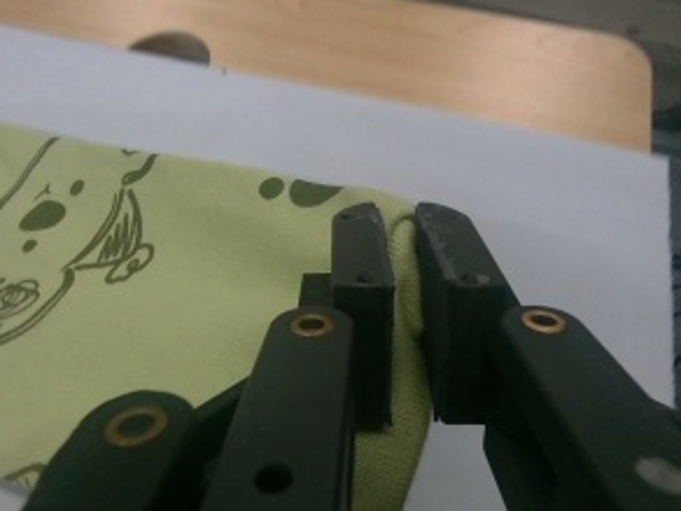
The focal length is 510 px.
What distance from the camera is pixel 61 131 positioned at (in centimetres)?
22.6

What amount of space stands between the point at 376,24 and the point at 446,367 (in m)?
0.250

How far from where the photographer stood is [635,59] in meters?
0.266

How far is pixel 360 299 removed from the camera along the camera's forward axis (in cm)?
8.2

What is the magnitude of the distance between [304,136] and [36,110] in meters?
0.124

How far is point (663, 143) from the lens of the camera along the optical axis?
1.085 metres

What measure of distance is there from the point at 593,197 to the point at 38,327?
0.674 ft

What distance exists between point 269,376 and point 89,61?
241mm

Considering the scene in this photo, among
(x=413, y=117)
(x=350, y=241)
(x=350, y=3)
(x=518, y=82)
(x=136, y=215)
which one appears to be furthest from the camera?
(x=350, y=3)

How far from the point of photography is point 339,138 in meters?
0.217

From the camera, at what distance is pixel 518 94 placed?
0.830 ft

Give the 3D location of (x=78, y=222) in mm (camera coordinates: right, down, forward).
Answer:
(-94, -12, 186)

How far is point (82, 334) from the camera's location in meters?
0.163

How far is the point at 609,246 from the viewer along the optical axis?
0.610 ft

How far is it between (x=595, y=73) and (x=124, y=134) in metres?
0.234

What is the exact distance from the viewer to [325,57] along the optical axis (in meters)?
0.272

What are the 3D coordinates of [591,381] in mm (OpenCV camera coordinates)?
(31, 16, 61)

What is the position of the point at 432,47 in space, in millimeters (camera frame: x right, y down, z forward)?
(50, -112, 273)

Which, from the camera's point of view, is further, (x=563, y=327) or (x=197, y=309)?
(x=197, y=309)

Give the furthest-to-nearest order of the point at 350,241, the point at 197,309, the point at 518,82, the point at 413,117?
the point at 518,82, the point at 413,117, the point at 197,309, the point at 350,241

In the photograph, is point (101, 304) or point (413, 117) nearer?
point (101, 304)

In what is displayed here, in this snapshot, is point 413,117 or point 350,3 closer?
point 413,117

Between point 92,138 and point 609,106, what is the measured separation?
24.5 cm
